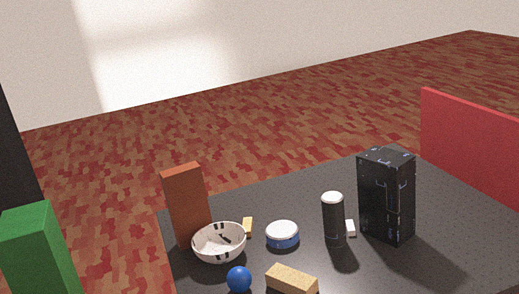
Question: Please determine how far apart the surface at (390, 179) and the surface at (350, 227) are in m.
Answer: 0.198

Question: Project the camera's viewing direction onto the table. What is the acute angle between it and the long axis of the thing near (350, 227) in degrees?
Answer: 6

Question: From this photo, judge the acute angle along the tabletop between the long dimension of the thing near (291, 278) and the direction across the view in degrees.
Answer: 38

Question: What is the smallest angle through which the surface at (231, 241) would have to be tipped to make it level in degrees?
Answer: 40

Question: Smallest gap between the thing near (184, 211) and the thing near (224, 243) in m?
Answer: 0.013

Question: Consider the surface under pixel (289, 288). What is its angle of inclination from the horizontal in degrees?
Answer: 90

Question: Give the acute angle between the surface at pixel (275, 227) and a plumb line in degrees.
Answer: 90

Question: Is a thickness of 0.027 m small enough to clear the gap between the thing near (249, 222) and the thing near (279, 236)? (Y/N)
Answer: Y

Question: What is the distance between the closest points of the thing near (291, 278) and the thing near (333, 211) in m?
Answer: 0.137

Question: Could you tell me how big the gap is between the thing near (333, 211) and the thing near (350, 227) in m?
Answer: 0.012

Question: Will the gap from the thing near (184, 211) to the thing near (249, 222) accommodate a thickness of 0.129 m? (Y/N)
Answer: N

